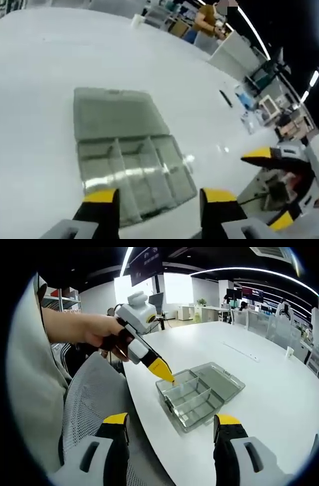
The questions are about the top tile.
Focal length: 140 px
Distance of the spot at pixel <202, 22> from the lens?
~123.4 centimetres

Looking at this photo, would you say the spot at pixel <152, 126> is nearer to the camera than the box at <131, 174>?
no

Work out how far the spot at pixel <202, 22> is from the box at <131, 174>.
~162.6 centimetres

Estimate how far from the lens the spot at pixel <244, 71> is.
~131.3 centimetres

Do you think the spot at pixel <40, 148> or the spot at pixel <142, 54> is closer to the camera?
the spot at pixel <40, 148>

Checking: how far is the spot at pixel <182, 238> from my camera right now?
~18.0 centimetres

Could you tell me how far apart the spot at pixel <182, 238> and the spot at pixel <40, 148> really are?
~28.3 centimetres

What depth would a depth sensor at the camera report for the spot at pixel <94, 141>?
~17.8 centimetres

